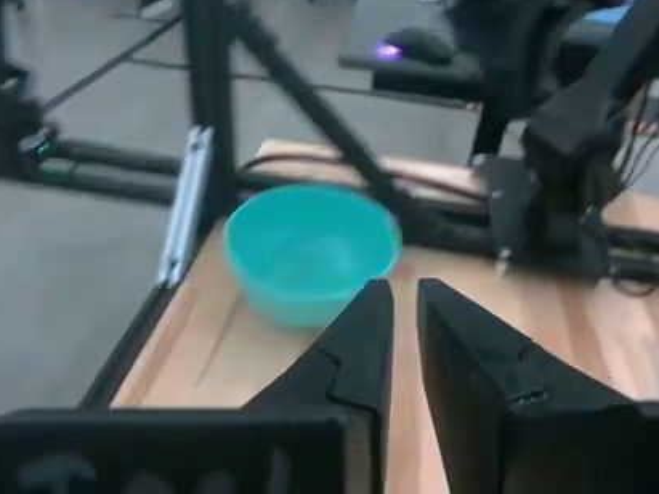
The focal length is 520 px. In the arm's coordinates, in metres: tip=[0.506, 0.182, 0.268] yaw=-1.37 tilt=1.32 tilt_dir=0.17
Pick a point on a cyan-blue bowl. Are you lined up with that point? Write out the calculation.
Cyan-blue bowl: pixel (310, 234)
Where the gripper would land if lowered straight down: below the image
Gap right in the image ≈ -0.025 m
Gap up in the image ≈ 0.319 m
Image right, in the arm's axes = (cos(yaw), sin(yaw)) = (cos(-1.37), sin(-1.37)) = (0.199, -0.980)
Image up, in the arm's axes = (-sin(yaw), cos(yaw)) = (0.980, 0.199)
Move = gap right × image right + gap up × image up = -0.025 × (0.199, -0.980) + 0.319 × (0.980, 0.199) = (0.308, 0.088) m
Target = tip + move = (0.506, 0.182) + (0.308, 0.088) = (0.814, 0.270) m
Distance to move = √(0.308² + 0.088²) = 0.320 m
Lined up (within 0.02 m)? 0.320 ≥ 0.02, so no
